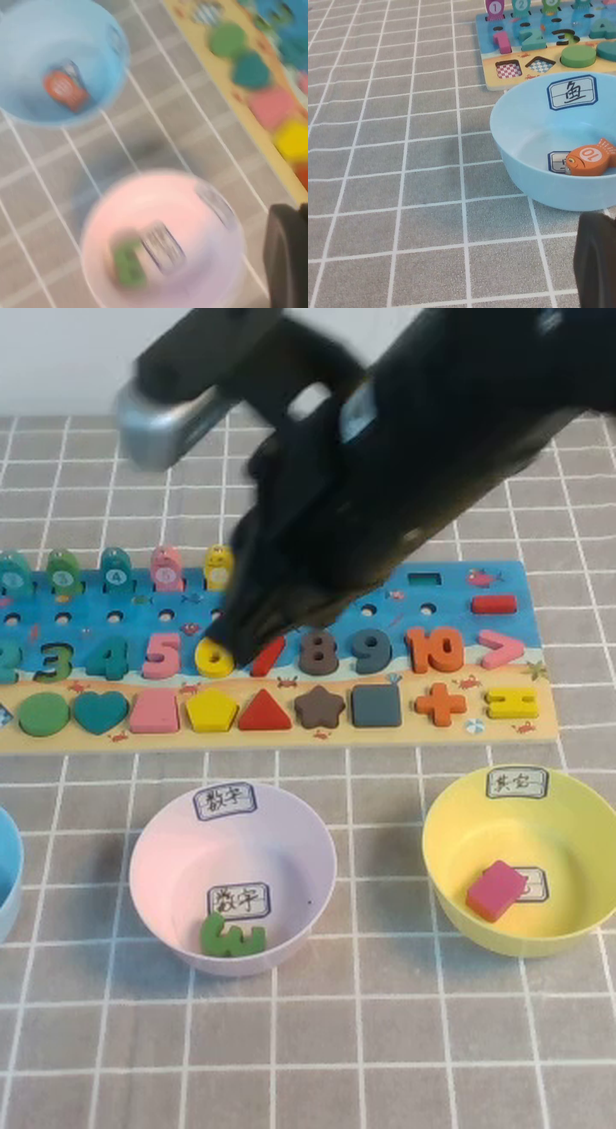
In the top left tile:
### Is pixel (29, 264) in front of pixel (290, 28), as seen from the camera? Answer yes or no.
Yes.

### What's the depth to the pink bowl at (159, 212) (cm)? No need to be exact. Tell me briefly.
About 34 cm from the camera.

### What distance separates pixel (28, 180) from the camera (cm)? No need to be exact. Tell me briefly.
I'd estimate 34 cm.

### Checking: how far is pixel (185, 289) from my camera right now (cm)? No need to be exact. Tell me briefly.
Approximately 31 cm.

